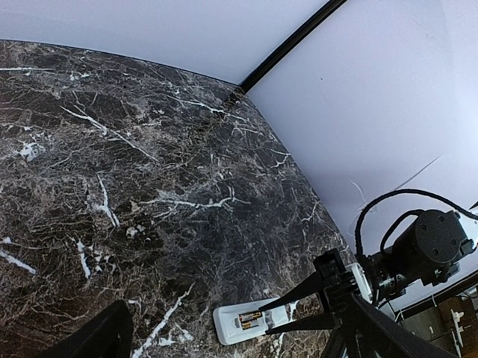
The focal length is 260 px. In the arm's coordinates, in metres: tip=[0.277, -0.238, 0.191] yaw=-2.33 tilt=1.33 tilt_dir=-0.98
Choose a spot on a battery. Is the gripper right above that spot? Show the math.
Battery: at (249, 316)
Where the gripper would land: (109, 347)
Gap right in the picture ≈ 0.162 m
Gap up in the picture ≈ 0.069 m
Picture right, in the arm's axes = (cos(yaw), sin(yaw)) = (cos(-2.33), sin(-2.33)) = (-0.688, -0.725)
Picture up, in the arm's axes = (-sin(yaw), cos(yaw)) = (0.725, -0.688)
Move = gap right × picture right + gap up × picture up = 0.162 × (-0.688, -0.725) + 0.069 × (0.725, -0.688) = (-0.061, -0.165) m
New position = tip + move = (0.277, -0.238) + (-0.061, -0.165) = (0.216, -0.403) m
Length of the move = √((-0.061)² + (-0.165)²) = 0.176 m
Lined up (within 0.02 m)? 0.176 ≥ 0.02, so no
